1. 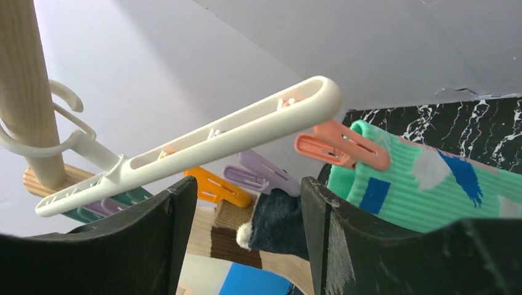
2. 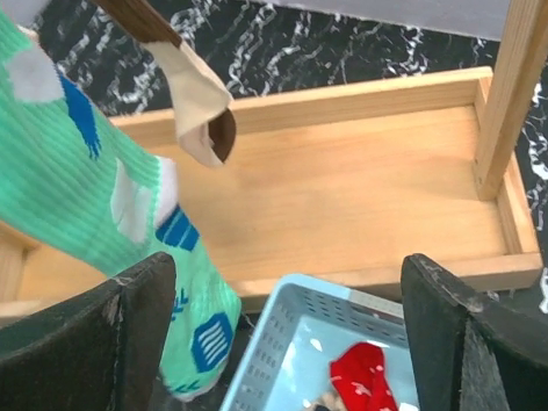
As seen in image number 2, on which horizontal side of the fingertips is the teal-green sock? left
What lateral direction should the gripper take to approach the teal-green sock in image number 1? right
